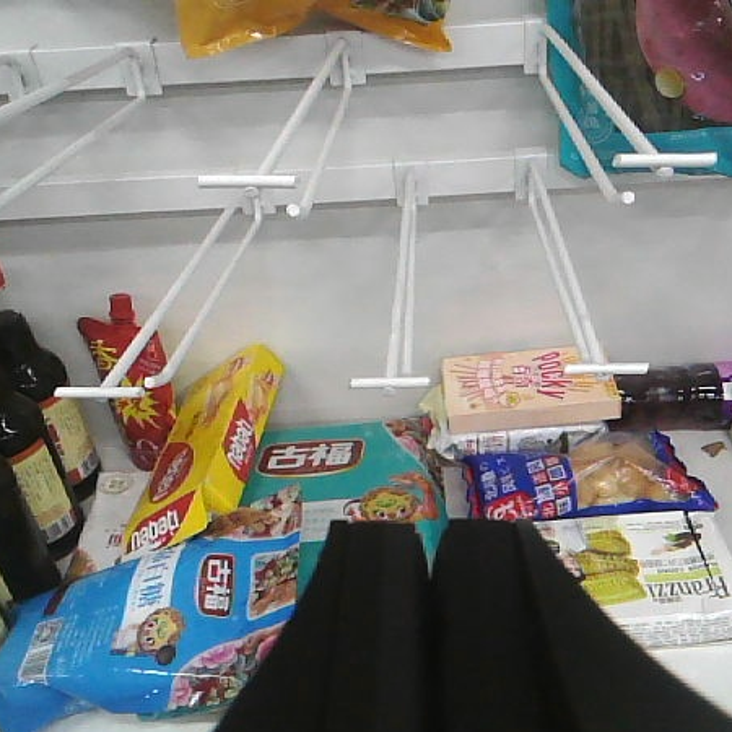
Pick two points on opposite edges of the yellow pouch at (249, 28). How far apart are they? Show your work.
Actual size ≈ 7.3 cm
Edges: (179, 28), (293, 28)
Size in pixels = 293 − 179 = 114 px
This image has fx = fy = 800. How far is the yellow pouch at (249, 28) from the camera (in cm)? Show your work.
Distance = focal length × actual size ÷ size in pixels = 800 × 7.3 ÷ 114 = 51.2 cm
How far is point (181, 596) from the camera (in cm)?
54.0
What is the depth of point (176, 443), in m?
0.687
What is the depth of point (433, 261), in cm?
71.5
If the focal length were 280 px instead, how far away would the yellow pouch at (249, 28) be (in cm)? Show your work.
Distance = focal length × actual size ÷ size in pixels = 280 × 7.3 ÷ 114 = 17.9 cm
